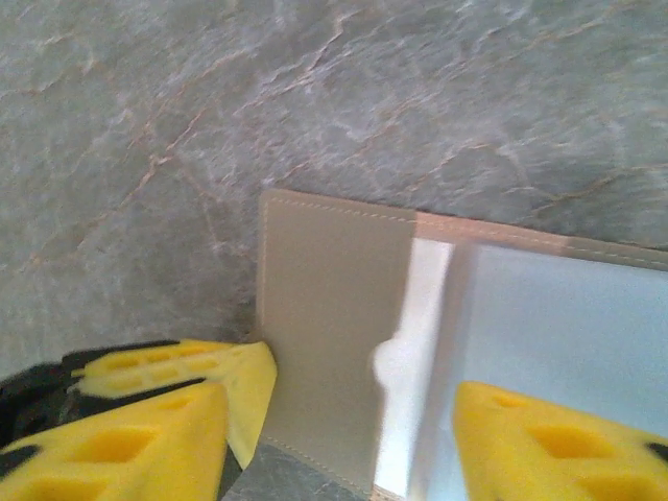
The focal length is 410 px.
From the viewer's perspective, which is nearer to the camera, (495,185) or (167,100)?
(495,185)

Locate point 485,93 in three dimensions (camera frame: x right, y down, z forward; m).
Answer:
(0.043, -0.045, 0.119)

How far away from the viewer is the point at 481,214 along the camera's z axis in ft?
0.403

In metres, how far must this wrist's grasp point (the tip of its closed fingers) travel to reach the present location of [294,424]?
0.083

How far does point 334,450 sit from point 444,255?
88 millimetres

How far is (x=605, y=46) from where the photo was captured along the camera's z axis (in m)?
0.104

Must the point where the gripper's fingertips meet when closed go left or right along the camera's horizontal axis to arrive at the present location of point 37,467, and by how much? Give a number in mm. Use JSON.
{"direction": "left", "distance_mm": 44}

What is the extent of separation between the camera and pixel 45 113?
226 millimetres

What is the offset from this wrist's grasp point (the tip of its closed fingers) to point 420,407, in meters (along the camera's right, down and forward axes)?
(0.028, 0.020, 0.045)

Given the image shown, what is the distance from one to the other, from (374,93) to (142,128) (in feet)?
0.384

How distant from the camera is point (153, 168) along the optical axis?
0.618 ft

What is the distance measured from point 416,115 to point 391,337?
0.074 m

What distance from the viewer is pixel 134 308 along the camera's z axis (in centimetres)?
20.6

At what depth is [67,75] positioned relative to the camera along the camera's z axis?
0.699 ft

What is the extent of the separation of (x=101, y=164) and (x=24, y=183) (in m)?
0.079

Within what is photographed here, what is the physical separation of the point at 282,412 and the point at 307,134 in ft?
0.367

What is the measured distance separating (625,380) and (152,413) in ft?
0.386

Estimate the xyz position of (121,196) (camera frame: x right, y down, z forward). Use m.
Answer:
(-0.108, -0.025, 0.202)

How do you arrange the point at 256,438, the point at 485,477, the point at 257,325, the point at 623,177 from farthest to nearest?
the point at 257,325 → the point at 256,438 → the point at 623,177 → the point at 485,477

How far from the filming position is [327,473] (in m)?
0.160

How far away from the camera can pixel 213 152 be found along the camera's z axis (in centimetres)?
17.0

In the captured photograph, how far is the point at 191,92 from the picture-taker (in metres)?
0.173

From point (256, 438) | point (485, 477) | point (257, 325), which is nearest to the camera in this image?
point (485, 477)

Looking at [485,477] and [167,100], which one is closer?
[485,477]

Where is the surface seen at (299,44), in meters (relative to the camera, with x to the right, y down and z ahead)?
(-0.014, -0.073, 0.146)

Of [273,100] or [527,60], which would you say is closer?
[527,60]

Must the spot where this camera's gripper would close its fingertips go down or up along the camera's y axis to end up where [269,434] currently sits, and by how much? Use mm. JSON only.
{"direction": "down", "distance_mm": 44}
